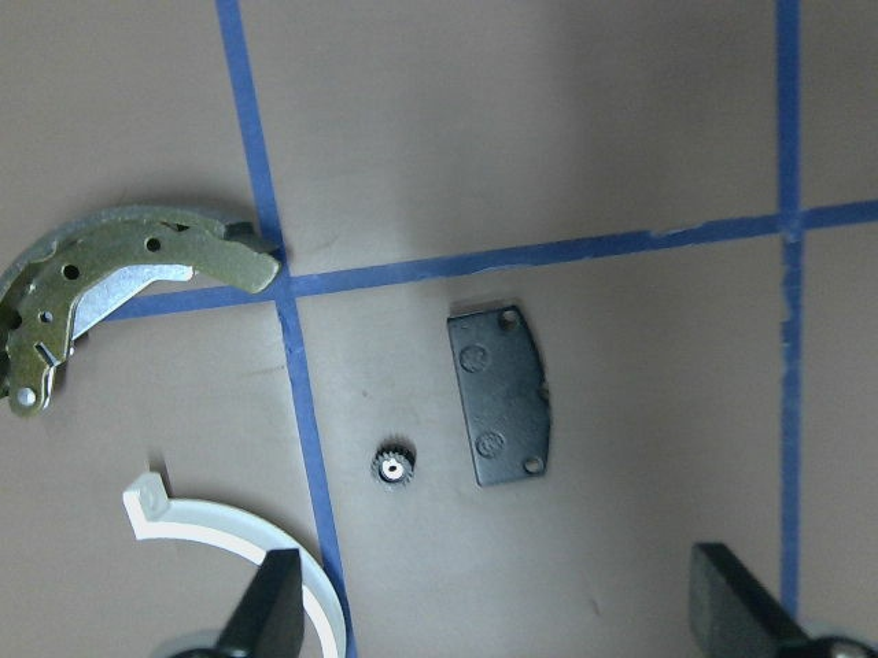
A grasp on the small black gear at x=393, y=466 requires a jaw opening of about 24mm.
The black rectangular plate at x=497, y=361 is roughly 45mm across.
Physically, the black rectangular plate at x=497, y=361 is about 95mm in length.
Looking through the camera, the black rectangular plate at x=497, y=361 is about 333mm away.
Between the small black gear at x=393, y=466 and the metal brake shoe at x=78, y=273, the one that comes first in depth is the metal brake shoe.
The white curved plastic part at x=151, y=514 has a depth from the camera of 349mm.
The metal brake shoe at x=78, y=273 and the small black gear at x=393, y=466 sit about 190mm from each other.
